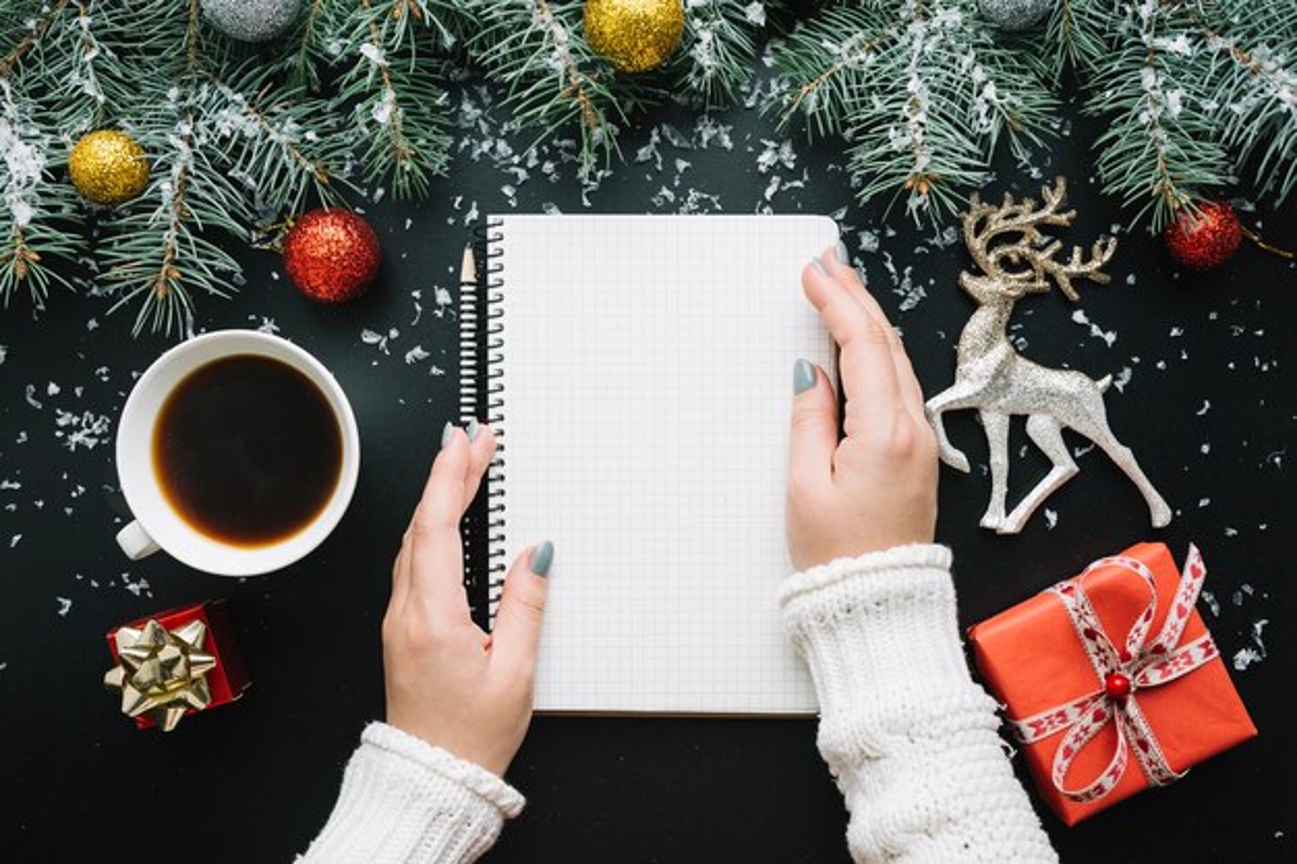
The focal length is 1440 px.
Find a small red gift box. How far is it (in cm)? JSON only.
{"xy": [1111, 680], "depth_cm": 58.7}
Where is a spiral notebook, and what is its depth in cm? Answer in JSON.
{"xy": [647, 448], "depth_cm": 60.9}
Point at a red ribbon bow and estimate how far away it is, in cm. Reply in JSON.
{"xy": [1121, 678], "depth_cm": 58.7}
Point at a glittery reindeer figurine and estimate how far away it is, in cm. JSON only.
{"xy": [1018, 373], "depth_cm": 61.1}
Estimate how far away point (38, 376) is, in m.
0.627
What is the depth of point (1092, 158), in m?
0.621
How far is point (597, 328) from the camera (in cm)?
61.1
